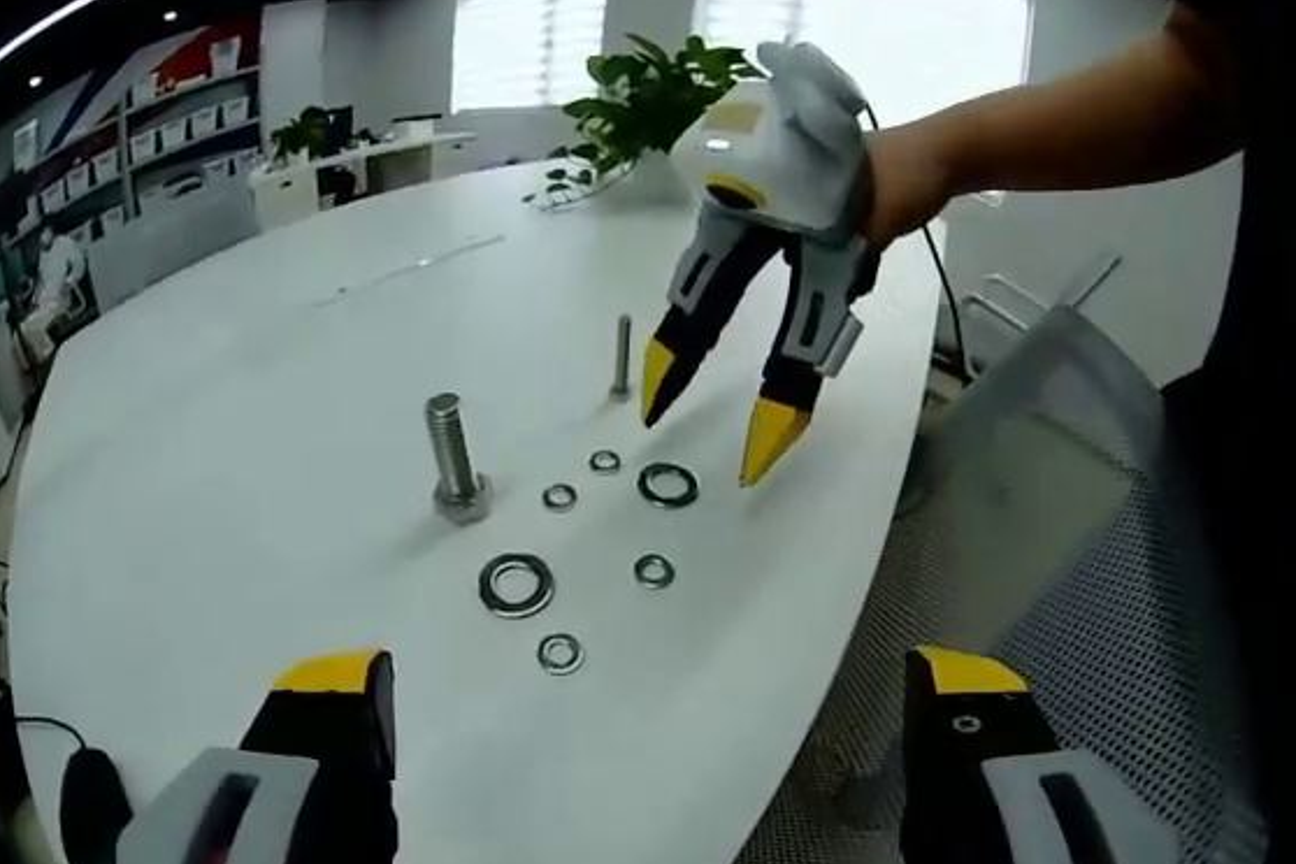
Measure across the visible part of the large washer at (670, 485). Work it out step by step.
Physical size ≈ 3.5 cm
Opposite edges: (637, 485), (697, 485)
Apparent size = 697 - 637 = 60 px
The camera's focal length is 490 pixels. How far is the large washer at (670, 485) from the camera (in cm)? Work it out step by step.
Distance from the camera = focal length · physical size / apparent size = 490 · 3.5 / 60 = 28.6 cm
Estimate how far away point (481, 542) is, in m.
0.24
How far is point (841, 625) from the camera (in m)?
0.21
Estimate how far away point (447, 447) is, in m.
0.22
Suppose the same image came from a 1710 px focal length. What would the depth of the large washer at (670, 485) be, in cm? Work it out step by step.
Distance from the camera = focal length · physical size / apparent size = 1710 · 3.5 / 60 = 99.8 cm
